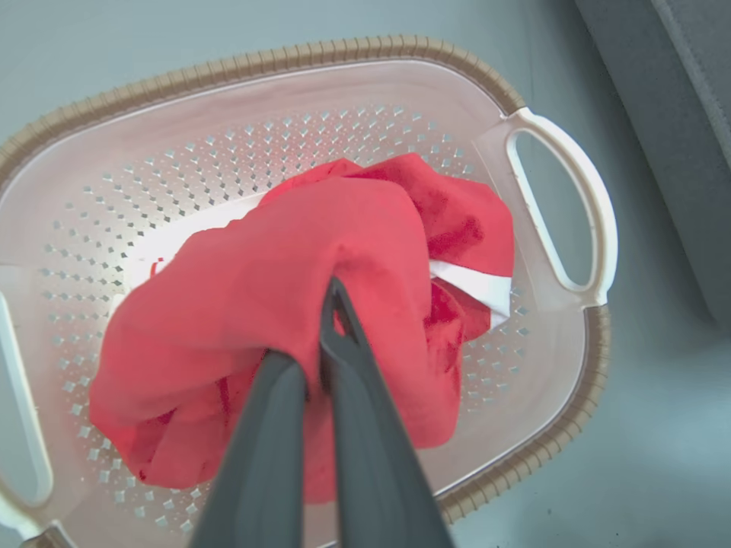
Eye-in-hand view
The surface at [146, 258] sits 28.4 cm from the camera.
The camera sees the basket located at [220, 71] at a depth of 17.7 cm.
The camera is separated from the surface at [683, 380] by 41.1 cm.
Of the surface at [98, 275] and the surface at [596, 208], the camera is farther from the surface at [98, 275].
